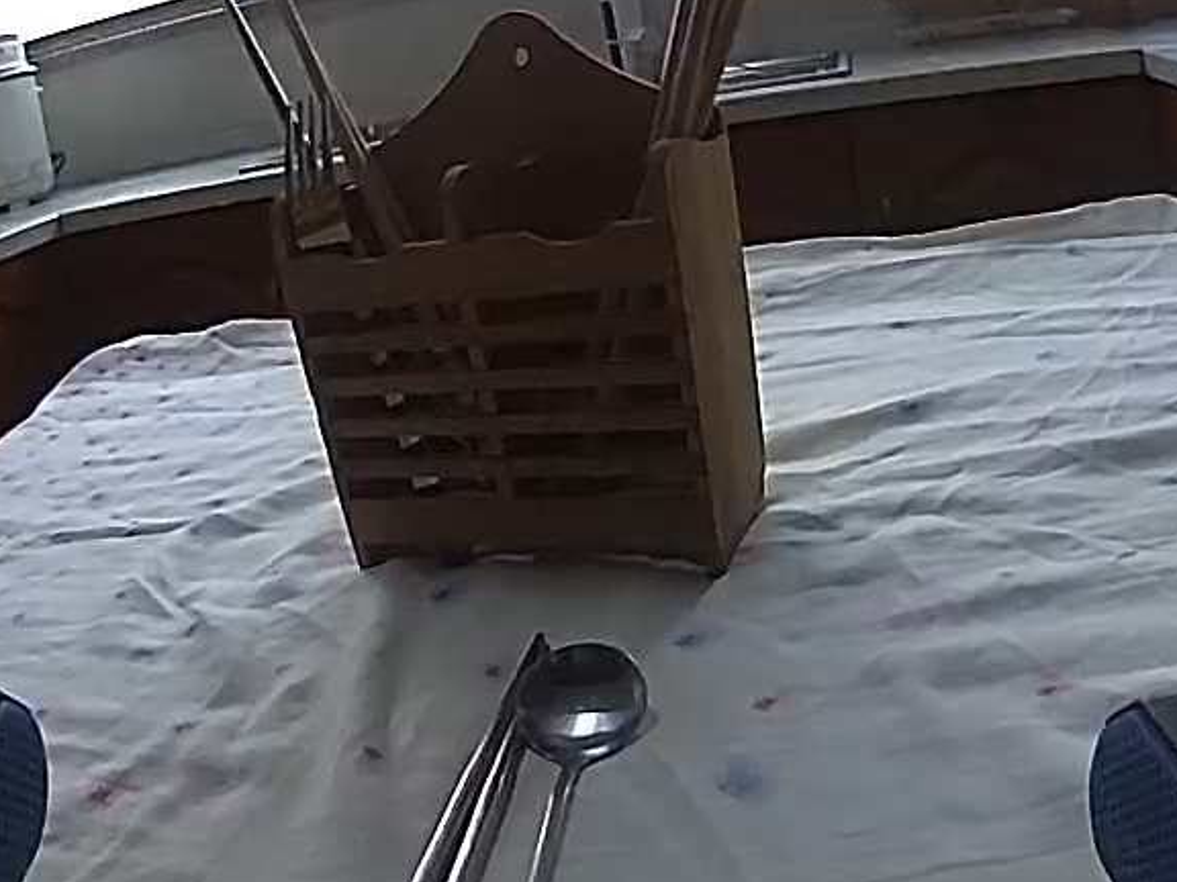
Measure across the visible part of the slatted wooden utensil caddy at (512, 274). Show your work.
True span ≈ 19.0 cm
Edges: (487, 29), (541, 553)
Span in pixels = √((541 − 487)² + (553 − 29)²) = 527 px
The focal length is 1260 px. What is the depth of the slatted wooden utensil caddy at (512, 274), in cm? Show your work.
Depth = focal length × true span ÷ span in pixels = 1260 × 19.0 ÷ 527 = 45.4 cm
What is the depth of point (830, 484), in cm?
45.4
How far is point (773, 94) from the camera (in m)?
1.42
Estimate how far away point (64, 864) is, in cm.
29.1
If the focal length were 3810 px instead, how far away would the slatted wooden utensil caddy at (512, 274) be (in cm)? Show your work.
Depth = focal length × true span ÷ span in pixels = 3810 × 19.0 ÷ 527 = 137.4 cm
